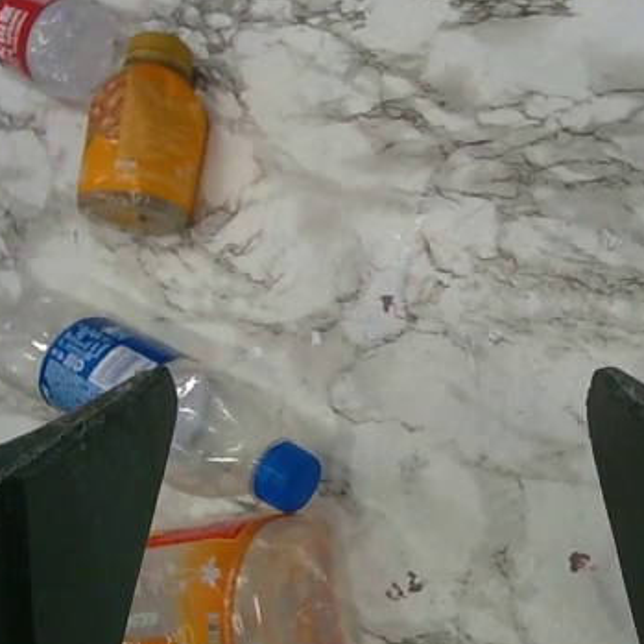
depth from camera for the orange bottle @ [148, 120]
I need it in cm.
Approximately 41 centimeters.
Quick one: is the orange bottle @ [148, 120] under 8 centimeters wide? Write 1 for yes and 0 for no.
1
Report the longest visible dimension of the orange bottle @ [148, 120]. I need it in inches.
5 inches, roughly.
